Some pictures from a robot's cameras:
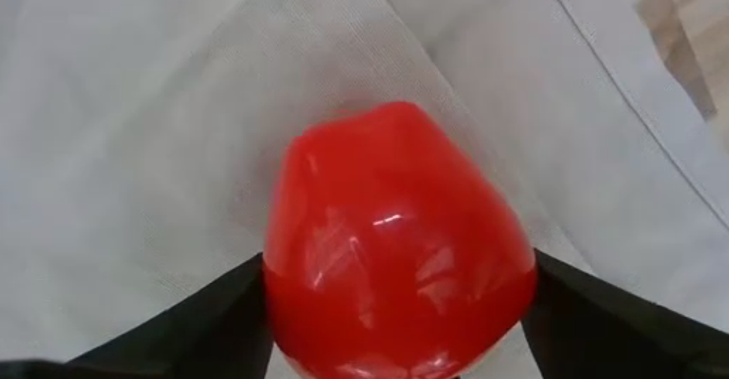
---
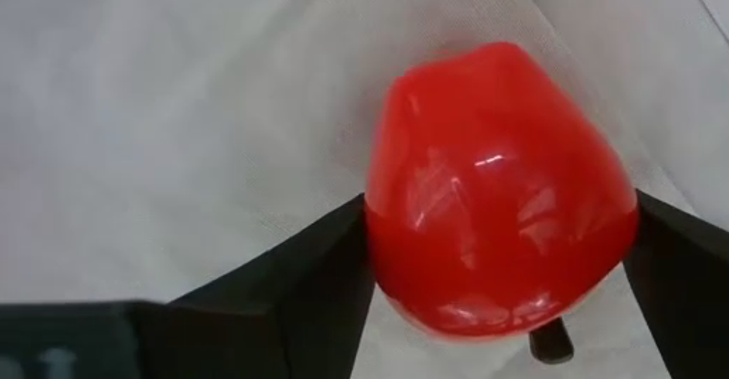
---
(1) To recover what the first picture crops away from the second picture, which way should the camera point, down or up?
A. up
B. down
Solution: B. down
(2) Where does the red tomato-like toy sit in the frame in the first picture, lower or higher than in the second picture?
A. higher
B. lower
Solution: B. lower
